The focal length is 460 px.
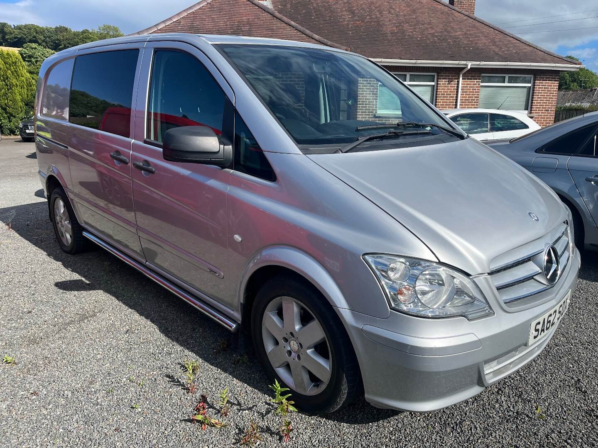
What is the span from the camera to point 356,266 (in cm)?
197

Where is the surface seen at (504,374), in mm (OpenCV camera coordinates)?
(939, 689, 2107)

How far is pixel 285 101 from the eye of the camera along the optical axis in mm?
2643

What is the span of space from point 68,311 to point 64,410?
134 cm

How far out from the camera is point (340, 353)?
212cm

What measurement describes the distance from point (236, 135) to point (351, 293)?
1131mm

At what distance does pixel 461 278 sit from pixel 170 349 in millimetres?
2039

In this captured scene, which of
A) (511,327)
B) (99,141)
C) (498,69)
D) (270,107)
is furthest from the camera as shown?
(498,69)

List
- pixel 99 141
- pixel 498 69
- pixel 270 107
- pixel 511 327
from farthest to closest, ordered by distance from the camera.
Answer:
pixel 498 69 > pixel 99 141 > pixel 270 107 > pixel 511 327

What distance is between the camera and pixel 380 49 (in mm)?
16391

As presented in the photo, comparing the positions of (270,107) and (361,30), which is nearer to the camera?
(270,107)

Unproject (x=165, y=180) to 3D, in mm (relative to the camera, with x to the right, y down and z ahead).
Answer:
(-863, -280, 2977)

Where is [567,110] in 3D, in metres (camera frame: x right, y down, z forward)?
(15.21, -6.42, 26.14)

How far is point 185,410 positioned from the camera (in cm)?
250

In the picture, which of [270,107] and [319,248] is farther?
[270,107]

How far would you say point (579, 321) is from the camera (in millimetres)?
3436

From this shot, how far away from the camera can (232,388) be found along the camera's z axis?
2682mm

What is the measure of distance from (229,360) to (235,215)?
104 cm

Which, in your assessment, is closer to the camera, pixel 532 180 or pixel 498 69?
pixel 532 180

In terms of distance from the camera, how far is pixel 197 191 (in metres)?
2.75

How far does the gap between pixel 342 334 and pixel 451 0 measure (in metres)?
22.4

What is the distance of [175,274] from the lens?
3.20m

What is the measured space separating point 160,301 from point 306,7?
17.8 meters
